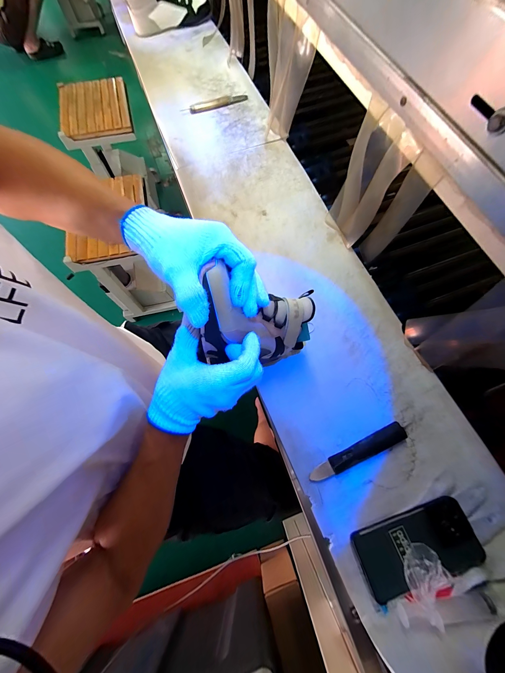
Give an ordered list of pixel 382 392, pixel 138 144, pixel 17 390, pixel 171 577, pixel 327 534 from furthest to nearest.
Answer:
1. pixel 138 144
2. pixel 171 577
3. pixel 382 392
4. pixel 327 534
5. pixel 17 390

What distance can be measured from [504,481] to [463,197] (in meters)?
0.415

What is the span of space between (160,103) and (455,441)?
3.512 feet

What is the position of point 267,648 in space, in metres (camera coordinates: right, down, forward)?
(0.035, 0.707, 0.560)

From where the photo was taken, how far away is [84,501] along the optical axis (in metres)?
0.250

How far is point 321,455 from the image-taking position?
0.396m

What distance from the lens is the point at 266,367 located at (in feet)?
1.467

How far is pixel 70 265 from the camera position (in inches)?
32.64

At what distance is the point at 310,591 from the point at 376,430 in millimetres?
415

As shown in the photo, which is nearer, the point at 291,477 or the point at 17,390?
the point at 17,390

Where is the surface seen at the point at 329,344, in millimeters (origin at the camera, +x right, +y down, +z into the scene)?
(144, 15, 462)

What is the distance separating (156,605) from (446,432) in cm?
96.4

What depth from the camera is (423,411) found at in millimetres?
416

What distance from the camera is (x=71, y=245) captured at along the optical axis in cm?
80.2

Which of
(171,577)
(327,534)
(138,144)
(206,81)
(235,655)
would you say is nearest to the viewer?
(327,534)

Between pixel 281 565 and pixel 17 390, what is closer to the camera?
pixel 17 390

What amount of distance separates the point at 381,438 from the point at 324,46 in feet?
2.230

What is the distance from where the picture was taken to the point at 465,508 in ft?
1.188

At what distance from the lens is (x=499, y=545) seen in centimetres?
34.5

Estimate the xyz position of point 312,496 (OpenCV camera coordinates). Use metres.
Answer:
(0.093, 0.248, 0.381)

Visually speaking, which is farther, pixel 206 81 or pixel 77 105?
pixel 77 105

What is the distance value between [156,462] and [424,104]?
567 mm

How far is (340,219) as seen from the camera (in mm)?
530
